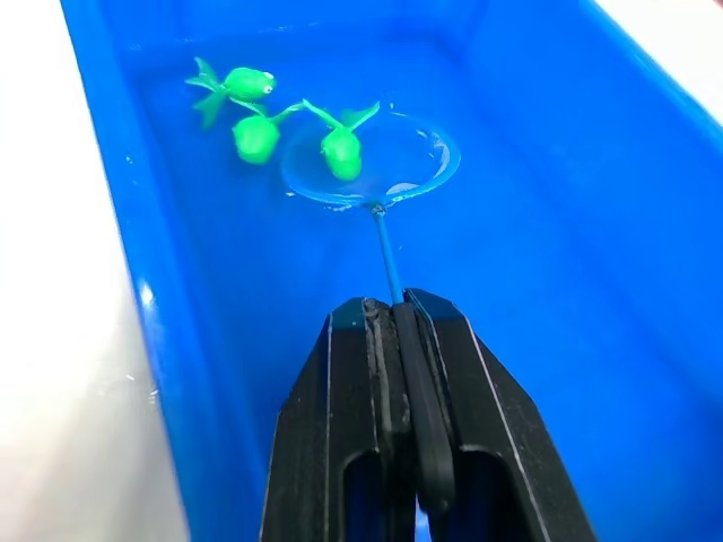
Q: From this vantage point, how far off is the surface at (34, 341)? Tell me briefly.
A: The surface at (34, 341) appears at a camera distance of 6.0 in.
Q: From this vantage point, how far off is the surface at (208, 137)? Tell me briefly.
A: The surface at (208, 137) appears at a camera distance of 7.6 in.
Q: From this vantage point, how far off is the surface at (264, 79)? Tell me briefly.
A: The surface at (264, 79) appears at a camera distance of 7.6 in.
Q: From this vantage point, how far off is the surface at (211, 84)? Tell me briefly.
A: The surface at (211, 84) appears at a camera distance of 7.6 in.
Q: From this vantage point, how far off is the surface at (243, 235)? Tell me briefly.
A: The surface at (243, 235) appears at a camera distance of 6.9 in.
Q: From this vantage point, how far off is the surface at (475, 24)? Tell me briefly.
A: The surface at (475, 24) appears at a camera distance of 8.9 in.
